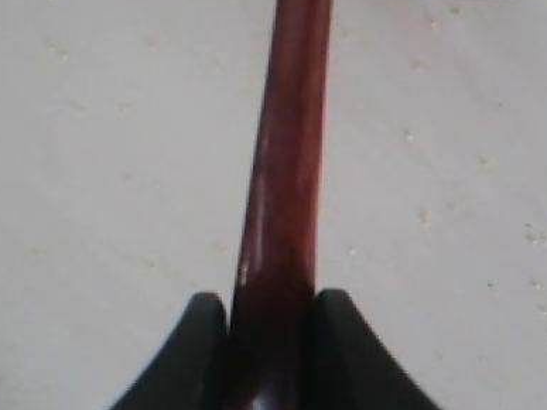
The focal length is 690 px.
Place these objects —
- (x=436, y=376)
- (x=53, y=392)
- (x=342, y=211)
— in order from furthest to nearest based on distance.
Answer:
(x=53, y=392)
(x=436, y=376)
(x=342, y=211)

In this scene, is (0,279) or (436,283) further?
(0,279)

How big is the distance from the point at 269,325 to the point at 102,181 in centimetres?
15.8

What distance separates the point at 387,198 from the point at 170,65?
0.09 m

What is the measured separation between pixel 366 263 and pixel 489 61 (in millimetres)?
81

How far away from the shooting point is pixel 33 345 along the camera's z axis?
0.942 feet

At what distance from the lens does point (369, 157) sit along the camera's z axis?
0.23 metres

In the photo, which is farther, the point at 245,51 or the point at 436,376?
the point at 436,376

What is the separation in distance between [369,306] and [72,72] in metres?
0.13

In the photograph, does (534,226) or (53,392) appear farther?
(53,392)

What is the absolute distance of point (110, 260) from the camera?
0.869 feet

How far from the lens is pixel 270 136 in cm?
11.1

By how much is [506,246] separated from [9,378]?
20.5cm

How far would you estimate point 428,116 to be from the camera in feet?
0.73

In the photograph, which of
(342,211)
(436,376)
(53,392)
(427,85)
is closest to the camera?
(427,85)

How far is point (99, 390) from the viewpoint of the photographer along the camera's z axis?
0.957 ft

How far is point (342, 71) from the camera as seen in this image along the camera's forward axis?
222mm

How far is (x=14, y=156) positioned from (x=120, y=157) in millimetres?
40

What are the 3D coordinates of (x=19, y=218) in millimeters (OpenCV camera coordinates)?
(-96, 5, 263)

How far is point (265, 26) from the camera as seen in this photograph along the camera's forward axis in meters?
0.22

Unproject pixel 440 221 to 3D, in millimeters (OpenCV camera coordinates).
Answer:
(57, 5, 239)

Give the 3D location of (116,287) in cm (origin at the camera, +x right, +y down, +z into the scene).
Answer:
(-6.0, 3.1, 27.0)

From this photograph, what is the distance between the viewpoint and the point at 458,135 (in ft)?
0.74
